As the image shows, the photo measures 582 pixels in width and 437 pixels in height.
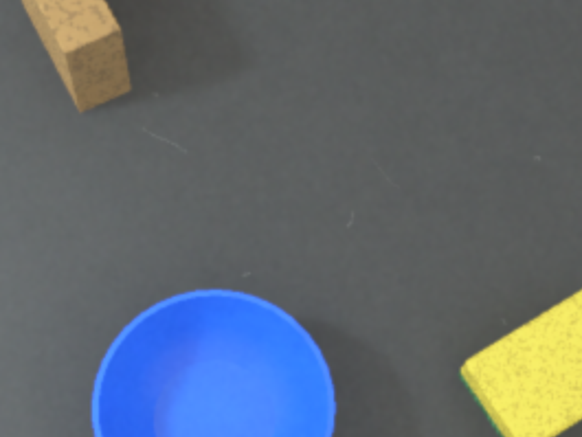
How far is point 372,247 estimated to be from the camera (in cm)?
66.8

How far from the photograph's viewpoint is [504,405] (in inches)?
24.15

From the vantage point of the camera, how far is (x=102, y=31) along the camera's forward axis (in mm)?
629

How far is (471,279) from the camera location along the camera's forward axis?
26.13 inches

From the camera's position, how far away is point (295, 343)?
24.20 inches

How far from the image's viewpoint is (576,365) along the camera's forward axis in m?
0.623

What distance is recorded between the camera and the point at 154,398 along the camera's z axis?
2.049 ft

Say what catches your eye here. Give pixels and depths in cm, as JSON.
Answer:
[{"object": "sponge", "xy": [556, 370], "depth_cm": 62.2}, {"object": "bowl", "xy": [214, 409], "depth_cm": 62.5}, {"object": "box", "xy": [69, 14], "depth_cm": 63.2}]
